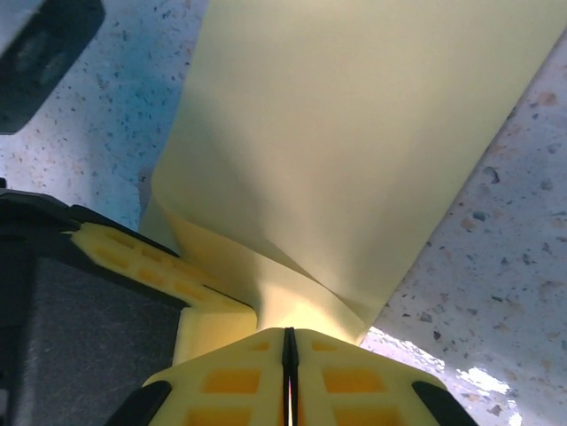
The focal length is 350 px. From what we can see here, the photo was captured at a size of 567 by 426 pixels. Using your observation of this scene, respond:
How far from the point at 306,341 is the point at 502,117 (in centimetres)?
7.0

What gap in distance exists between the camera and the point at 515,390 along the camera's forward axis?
0.09 metres

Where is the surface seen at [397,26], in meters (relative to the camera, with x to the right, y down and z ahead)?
(0.029, -0.049, 0.088)

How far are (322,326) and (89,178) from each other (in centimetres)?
12.0

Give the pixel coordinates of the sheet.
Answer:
[354, 115]

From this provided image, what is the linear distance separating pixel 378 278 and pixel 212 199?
63mm

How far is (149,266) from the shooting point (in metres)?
0.10

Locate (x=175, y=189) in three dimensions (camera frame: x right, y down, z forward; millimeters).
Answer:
(-42, -10, 132)

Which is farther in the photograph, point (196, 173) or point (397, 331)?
point (196, 173)

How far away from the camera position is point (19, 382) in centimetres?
7.6

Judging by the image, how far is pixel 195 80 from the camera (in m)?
0.12

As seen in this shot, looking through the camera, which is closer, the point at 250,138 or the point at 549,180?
the point at 549,180

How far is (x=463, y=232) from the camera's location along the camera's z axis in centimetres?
8.9

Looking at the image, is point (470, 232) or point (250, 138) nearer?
point (470, 232)

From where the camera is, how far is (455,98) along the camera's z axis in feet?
0.28

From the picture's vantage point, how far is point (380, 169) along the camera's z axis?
9.6cm

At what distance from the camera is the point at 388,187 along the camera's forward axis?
0.316ft
